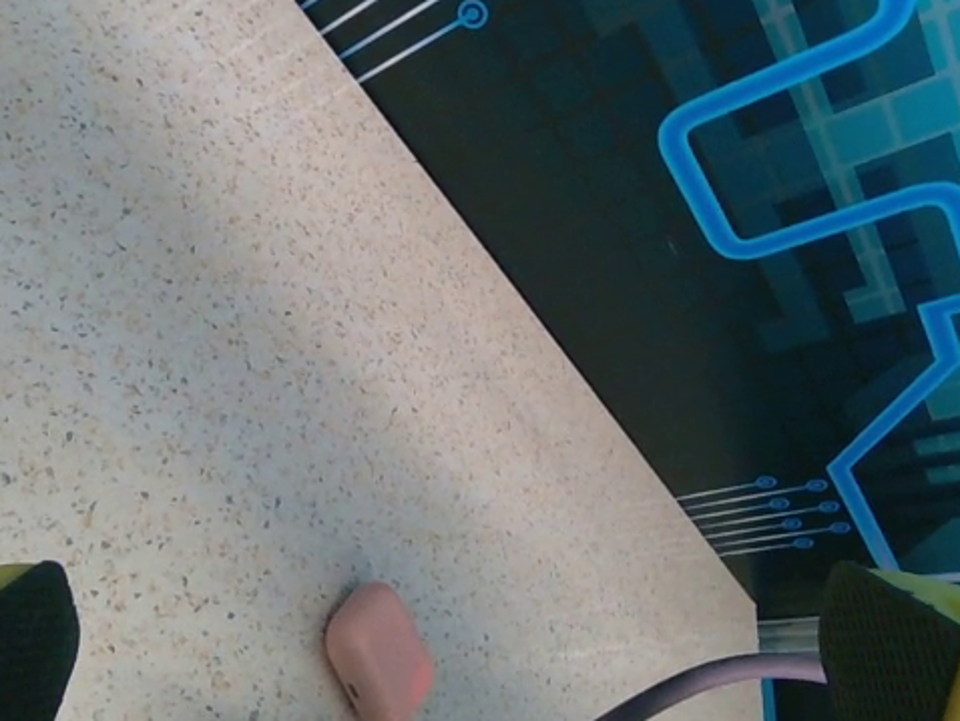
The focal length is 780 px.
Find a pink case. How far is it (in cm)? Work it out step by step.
Position in the image: (380, 655)
Edges: (349, 597), (410, 719)
Span in the image = sqrt((410 - 349)^2 + (719 - 597)^2) = 136 px
Actual span ≈ 6.1 cm
Depth = focal length * actual span / span in the image = 780 * 6.1 / 136 = 35.0 cm
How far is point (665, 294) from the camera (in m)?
0.574
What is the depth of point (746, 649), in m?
0.798
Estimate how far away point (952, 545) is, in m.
0.723
